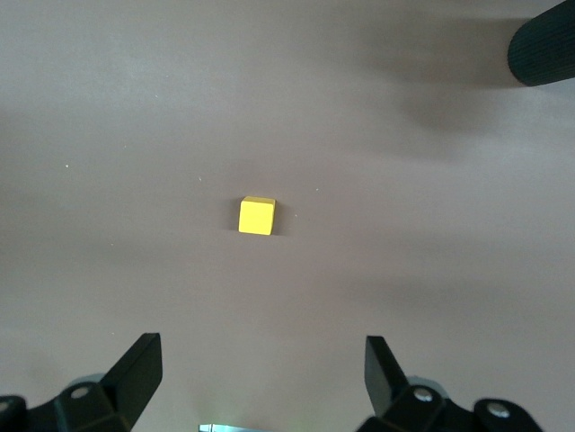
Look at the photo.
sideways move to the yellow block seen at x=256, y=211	36 millimeters to the left
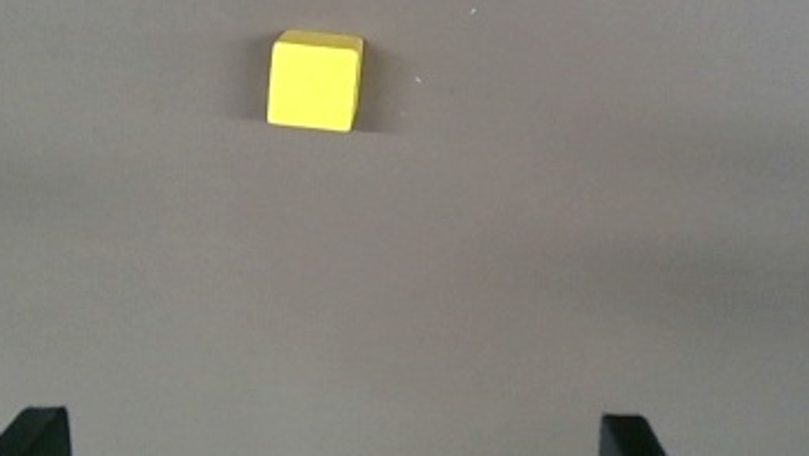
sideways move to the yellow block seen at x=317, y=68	35 millimeters to the left
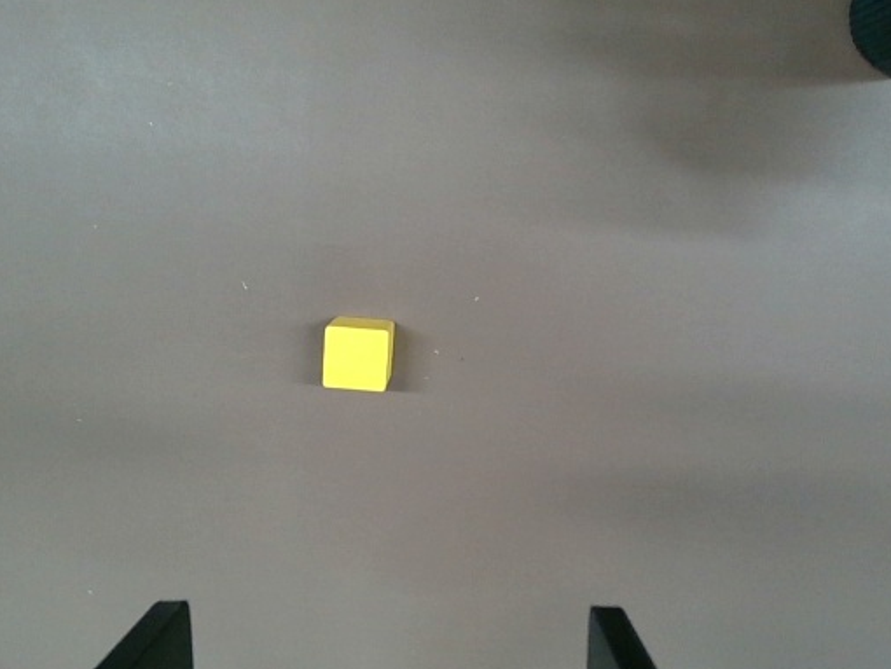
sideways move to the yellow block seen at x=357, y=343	50 millimeters to the left
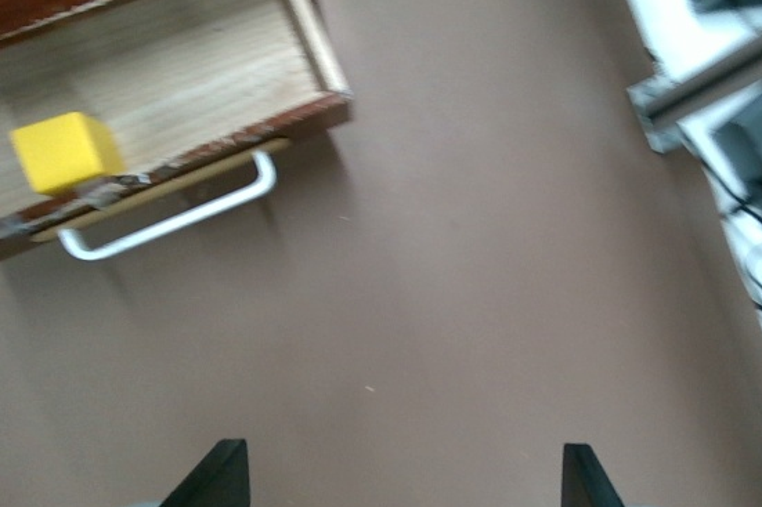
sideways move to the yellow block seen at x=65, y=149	270 millimeters to the left
